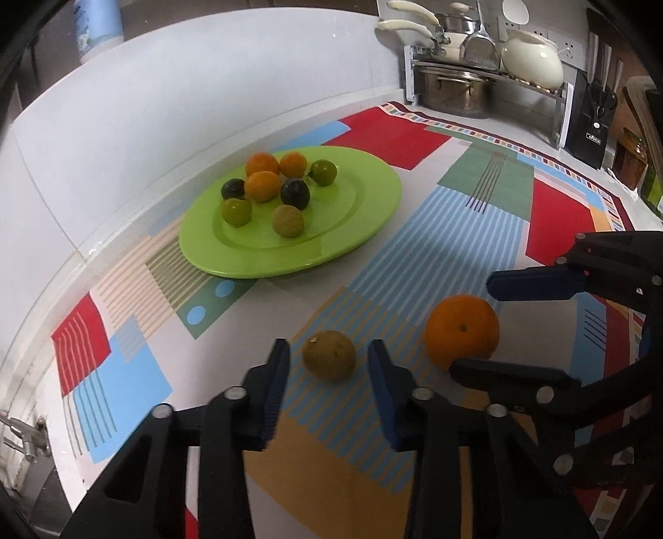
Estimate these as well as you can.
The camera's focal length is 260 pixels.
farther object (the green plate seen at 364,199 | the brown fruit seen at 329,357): green plate
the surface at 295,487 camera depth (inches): 3.7
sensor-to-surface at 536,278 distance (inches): 3.9
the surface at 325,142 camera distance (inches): 13.4
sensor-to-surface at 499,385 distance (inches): 3.0
